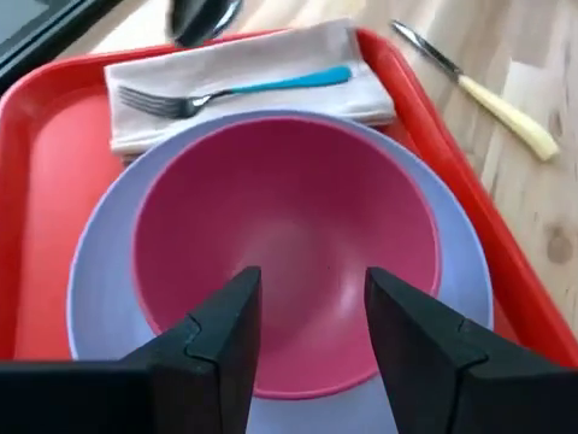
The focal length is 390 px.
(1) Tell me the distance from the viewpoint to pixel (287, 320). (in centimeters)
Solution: 24
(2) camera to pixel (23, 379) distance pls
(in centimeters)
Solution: 3
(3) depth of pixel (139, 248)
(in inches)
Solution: 7
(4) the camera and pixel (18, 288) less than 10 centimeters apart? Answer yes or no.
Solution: No.
